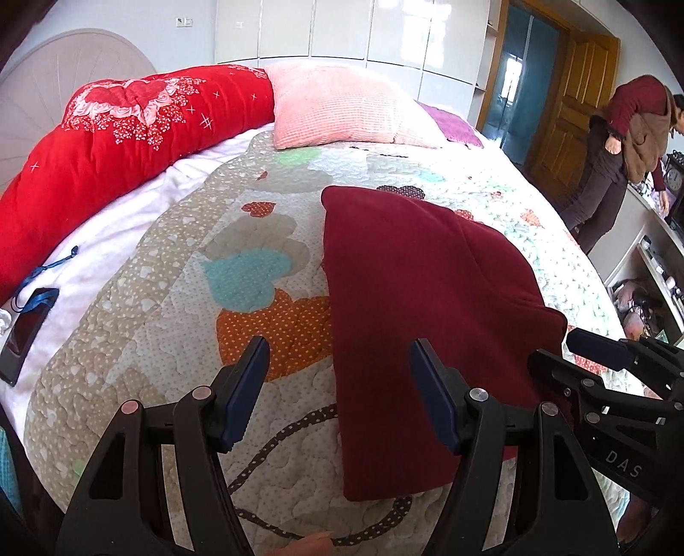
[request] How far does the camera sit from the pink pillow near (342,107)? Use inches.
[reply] 16 inches
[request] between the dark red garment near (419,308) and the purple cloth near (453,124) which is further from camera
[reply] the purple cloth
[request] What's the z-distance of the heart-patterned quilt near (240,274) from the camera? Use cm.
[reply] 22 centimetres
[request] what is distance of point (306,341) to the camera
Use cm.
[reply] 18 centimetres
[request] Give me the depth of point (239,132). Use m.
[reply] 0.49 metres
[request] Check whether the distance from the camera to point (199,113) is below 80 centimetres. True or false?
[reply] true
